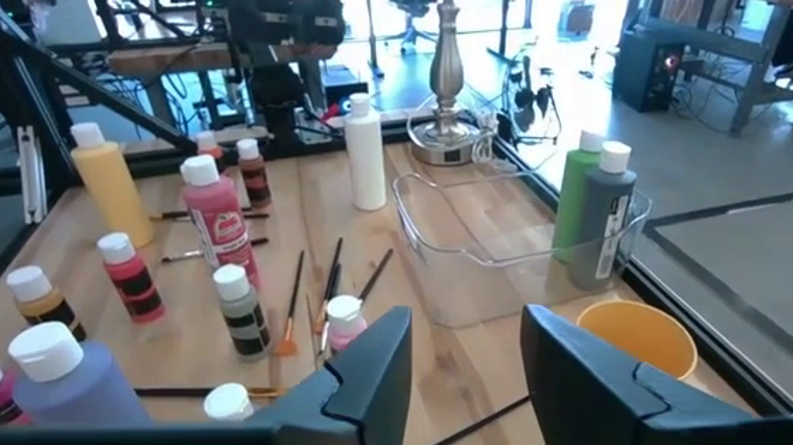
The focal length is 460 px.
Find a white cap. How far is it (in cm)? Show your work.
Position in the image: (44, 348)
Opposite edges: (30, 328), (62, 376)
Span in the image = sqrt((62 - 30)^2 + (376 - 328)^2) = 58 px
Physical span: about 3.2 cm
Distance = focal length * physical span / span in the image = 460 * 3.2 / 58 = 25.4 cm
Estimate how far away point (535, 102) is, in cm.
279.2
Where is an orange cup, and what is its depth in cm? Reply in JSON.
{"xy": [635, 327], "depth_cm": 35.5}
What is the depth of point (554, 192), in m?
0.69
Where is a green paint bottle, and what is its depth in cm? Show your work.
Position in the image: (581, 161)
Opposite edges: (558, 259), (589, 131)
Span in the image = sqrt((589 - 558)^2 + (259 - 131)^2) = 132 px
Physical span: about 14.1 cm
Distance = focal length * physical span / span in the image = 460 * 14.1 / 132 = 49.1 cm
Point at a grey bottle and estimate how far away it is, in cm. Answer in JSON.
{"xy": [612, 178], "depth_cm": 45.0}
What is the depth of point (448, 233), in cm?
62.9
